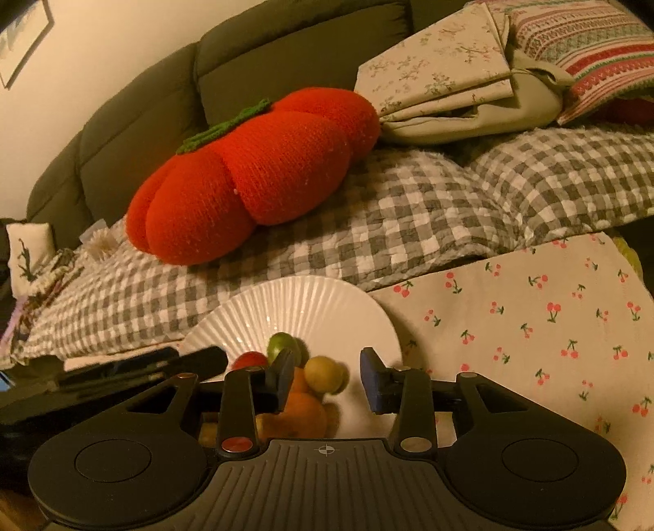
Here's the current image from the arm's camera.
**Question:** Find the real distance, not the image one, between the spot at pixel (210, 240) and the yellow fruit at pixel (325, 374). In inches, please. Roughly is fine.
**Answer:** It's about 7in.

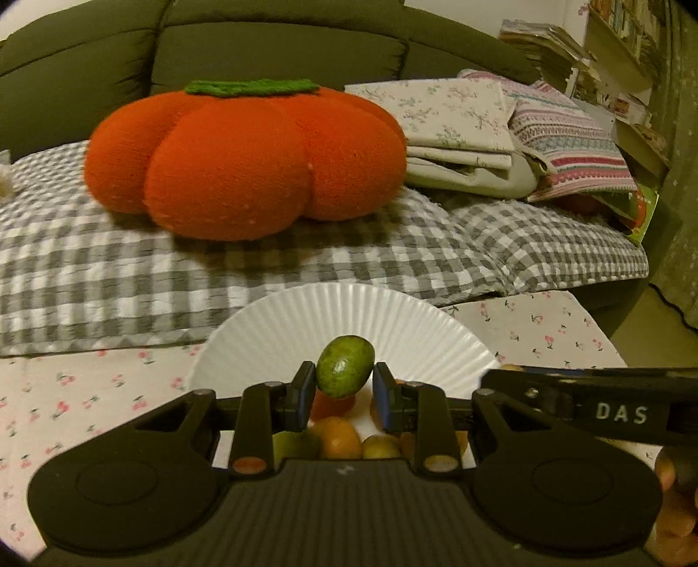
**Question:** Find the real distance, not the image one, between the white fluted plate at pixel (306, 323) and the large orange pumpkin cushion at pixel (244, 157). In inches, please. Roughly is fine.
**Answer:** It's about 5in.

